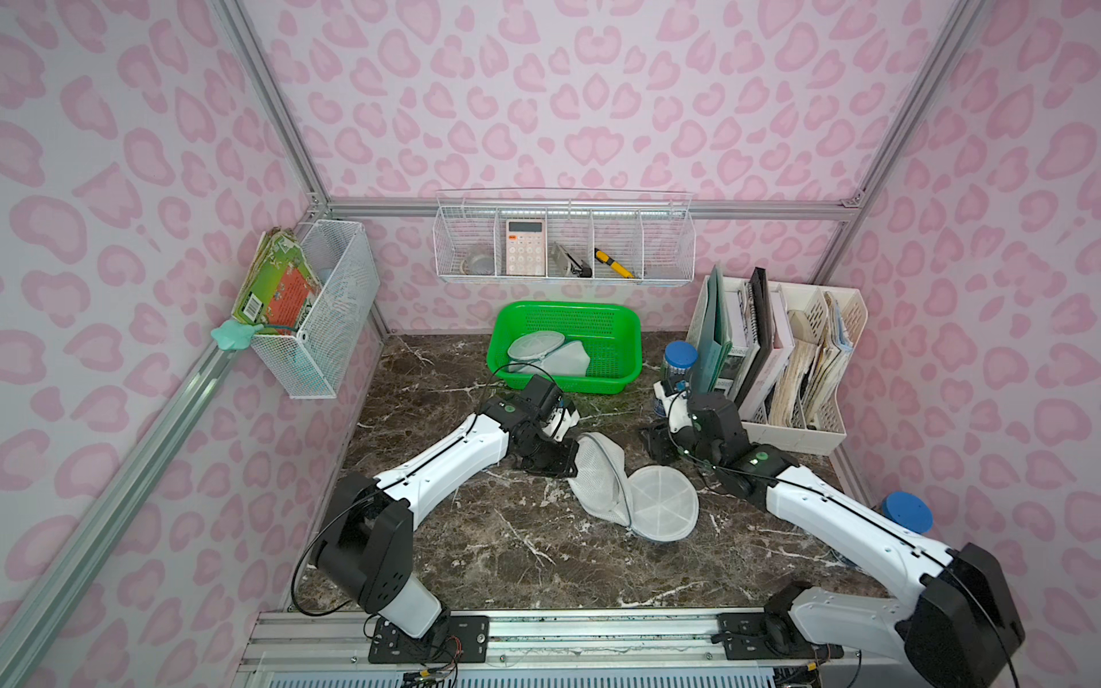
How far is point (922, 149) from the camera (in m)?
0.824
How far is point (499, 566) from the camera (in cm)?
83.2
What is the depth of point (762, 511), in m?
0.579
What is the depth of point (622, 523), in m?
0.856
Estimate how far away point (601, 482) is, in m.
0.858
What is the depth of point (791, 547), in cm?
85.0
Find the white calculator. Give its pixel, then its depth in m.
(526, 256), 0.964 m
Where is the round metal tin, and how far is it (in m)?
(481, 264), 0.946 m
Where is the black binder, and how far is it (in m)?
(760, 292), 0.865 m
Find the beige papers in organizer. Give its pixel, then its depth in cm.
(821, 344), 85.2 cm
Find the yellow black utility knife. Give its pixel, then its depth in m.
(601, 255), 1.008 m
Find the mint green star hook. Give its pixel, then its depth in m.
(231, 335), 0.639 m
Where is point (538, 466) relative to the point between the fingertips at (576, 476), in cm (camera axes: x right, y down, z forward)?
-6.6, -3.8, -8.6
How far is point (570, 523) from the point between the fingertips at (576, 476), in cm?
12.6
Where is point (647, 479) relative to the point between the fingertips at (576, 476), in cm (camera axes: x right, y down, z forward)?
15.8, 3.3, 10.4
